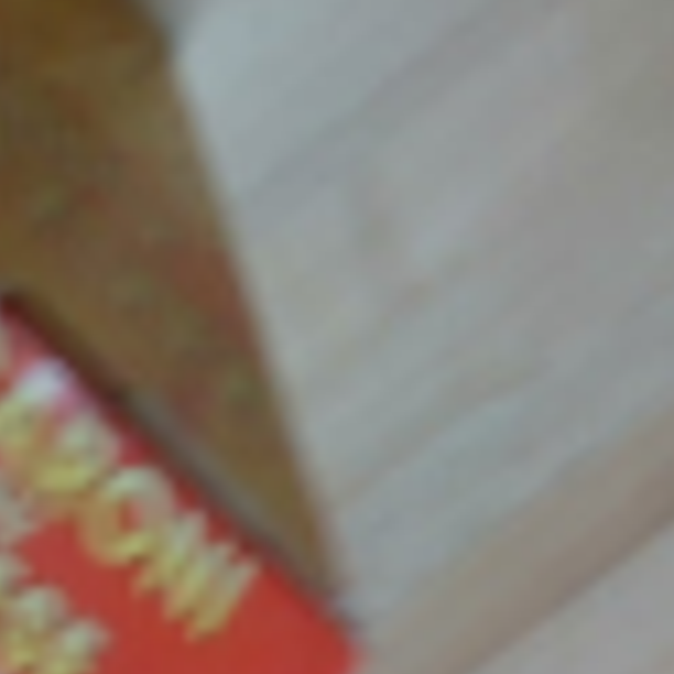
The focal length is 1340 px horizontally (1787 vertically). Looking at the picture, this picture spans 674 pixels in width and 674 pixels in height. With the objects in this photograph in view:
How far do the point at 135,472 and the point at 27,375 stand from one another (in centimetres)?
1.8

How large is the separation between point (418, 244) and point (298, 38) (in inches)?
2.30

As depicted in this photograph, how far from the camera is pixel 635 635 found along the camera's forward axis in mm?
450

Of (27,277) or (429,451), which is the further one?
(429,451)

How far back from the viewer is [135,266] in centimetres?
22.0

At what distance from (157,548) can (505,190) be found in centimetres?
20.9

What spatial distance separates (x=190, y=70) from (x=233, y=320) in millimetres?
102

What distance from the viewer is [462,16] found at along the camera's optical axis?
1.147ft

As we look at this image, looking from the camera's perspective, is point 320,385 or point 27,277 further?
point 320,385

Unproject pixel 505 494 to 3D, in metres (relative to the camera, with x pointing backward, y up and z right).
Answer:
(-0.413, -0.036, 0.051)

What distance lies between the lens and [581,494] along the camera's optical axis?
421 millimetres

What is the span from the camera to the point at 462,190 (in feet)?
1.211

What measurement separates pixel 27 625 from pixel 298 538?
0.043m

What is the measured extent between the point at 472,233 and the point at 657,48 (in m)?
0.059

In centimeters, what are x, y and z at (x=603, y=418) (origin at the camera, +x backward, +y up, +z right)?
(-41.2, -1.9, 7.9)

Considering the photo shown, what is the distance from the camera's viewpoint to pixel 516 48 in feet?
1.172

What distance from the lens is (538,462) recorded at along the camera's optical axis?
412 mm

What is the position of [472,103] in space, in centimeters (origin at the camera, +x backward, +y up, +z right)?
(-36.0, 4.6, 3.5)

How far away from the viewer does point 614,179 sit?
38.0cm

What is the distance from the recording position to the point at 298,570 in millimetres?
193
